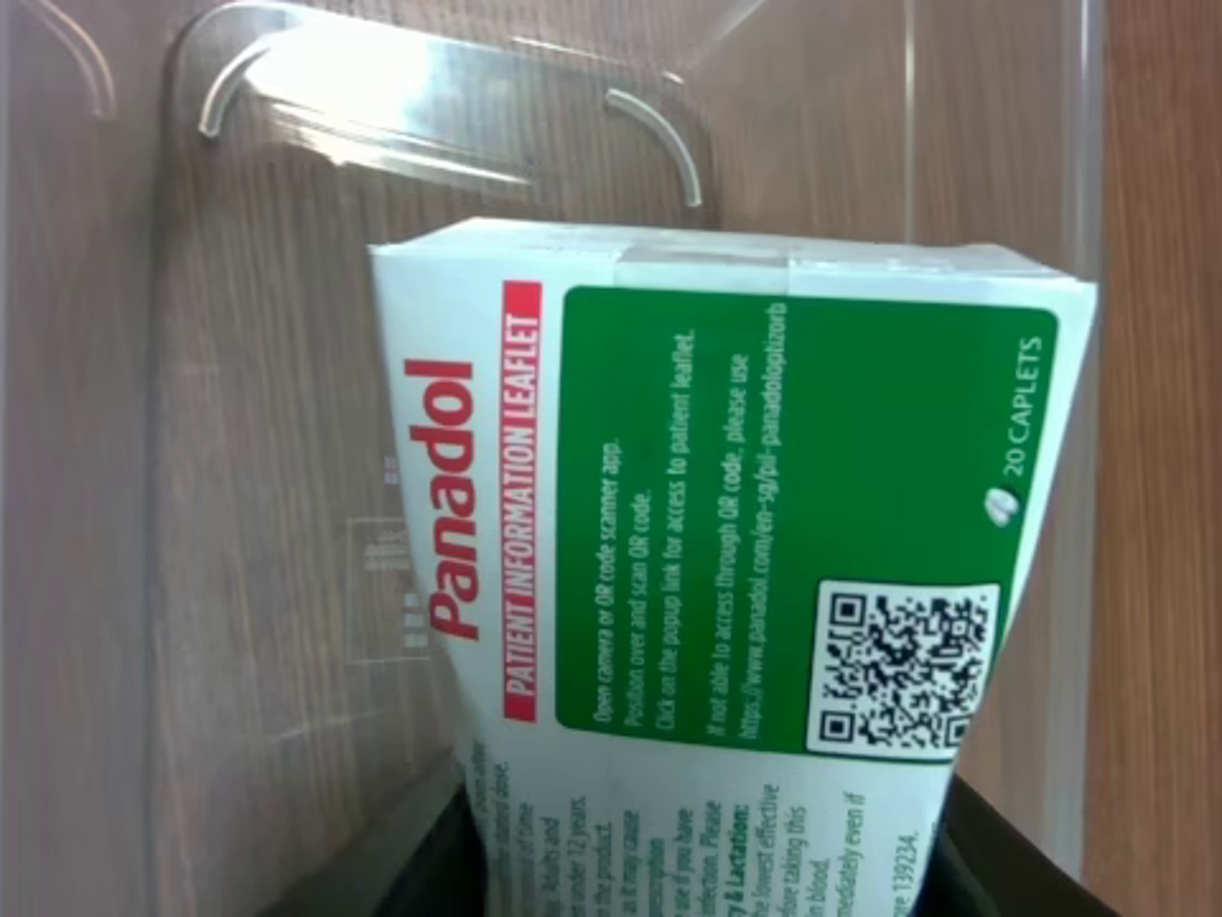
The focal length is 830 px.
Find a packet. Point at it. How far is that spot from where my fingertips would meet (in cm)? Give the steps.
Where the fingertips would meet: pixel (706, 759), depth ≈ 9.5 cm
Packet: pixel (729, 424), depth ≈ 5.8 cm
Ahead = object depth − fingertip depth = 5.8 − 9.5 = -3.7 cm
Right of the fingertips ≈ 0.2 cm
Down from the fingertips ≈ -3.7 cm
Total distance = √(ahead² + right² + down²) = √((-3.7)² + 0.2² + (-3.7)²) = 5.2 cm
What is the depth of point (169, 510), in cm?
15.1
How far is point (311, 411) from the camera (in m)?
0.160
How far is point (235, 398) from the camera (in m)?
0.155
